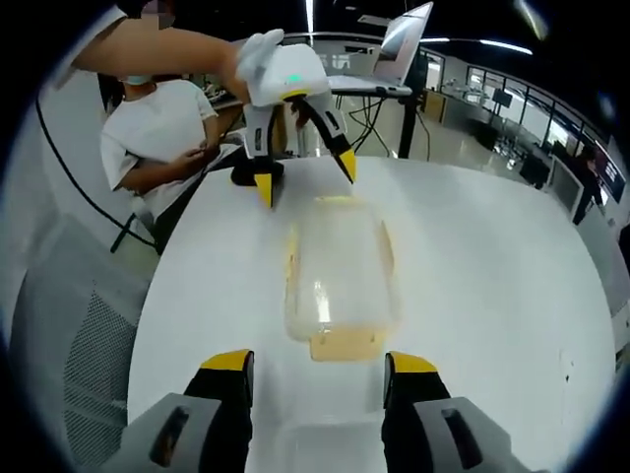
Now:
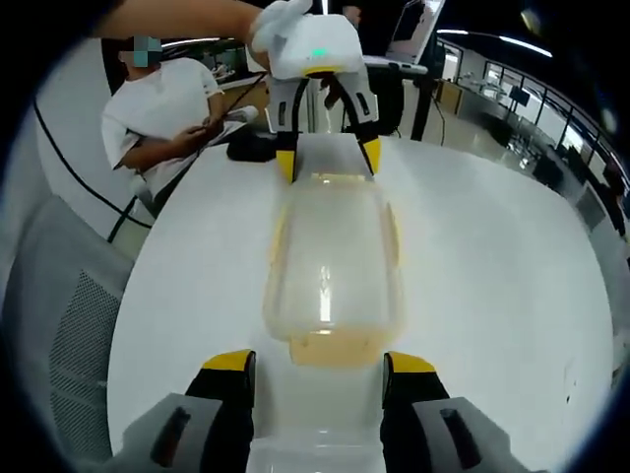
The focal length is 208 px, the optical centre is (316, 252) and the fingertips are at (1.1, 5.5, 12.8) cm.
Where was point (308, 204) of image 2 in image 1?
[313, 224]
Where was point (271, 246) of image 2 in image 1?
[286, 263]
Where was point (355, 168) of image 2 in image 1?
[348, 190]
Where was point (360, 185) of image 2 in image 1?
[357, 205]
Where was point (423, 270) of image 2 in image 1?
[415, 275]
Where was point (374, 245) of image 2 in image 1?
[372, 257]
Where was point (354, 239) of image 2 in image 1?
[353, 252]
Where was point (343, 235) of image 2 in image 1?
[345, 249]
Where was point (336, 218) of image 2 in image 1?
[338, 235]
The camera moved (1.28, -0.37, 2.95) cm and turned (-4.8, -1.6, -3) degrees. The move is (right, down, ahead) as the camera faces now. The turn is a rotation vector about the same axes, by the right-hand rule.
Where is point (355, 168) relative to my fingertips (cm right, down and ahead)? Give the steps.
Match in image 1: (348, 190)
Lens distortion: small
With the camera's turn undone = (348, 190) rotated by (4.8, 1.6, 3) degrees = (359, 172)
Disparity in x = 359 - 355 = 4 px, too small to triangulate
Depth ~ 26.3 cm
Right of the camera ~ 5.3 cm
Down from the camera ~ -11.3 cm
Offset = (right, down, depth) - fingertips = (5.3, -11.3, 26.3) - (1.1, 5.5, 12.8) = (4.2, -16.8, 13.5) cm
Would closing now pinch that exact spot? no
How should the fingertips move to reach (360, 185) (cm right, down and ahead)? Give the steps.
Match in image 1: (357, 205)
Lens distortion: small
With the camera's turn undone = (357, 205) rotated by (4.8, 1.6, 3) degrees = (367, 188)
Disparity in x = 367 - 360 = 7 px, too small to triangulate
Depth ~ 24.1 cm
Right of the camera ~ 5.4 cm
Down from the camera ~ -8.1 cm
Offset = (right, down, depth) - fingertips = (5.4, -8.1, 24.1) - (1.1, 5.5, 12.8) = (4.3, -13.6, 11.3) cm
Would closing now pinch that exact spot? no
